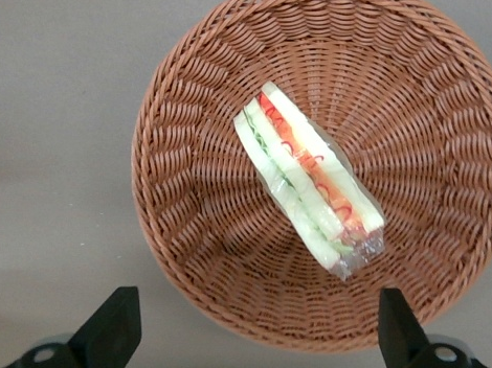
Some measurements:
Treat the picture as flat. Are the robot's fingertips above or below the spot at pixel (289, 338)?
above

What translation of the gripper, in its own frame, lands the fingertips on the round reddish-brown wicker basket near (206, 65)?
left: 5.3cm, up: 10.2cm and forward: 16.8cm

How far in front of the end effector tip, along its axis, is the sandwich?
about 10.1cm

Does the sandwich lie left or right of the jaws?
right

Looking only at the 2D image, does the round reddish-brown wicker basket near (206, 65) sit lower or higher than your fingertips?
higher

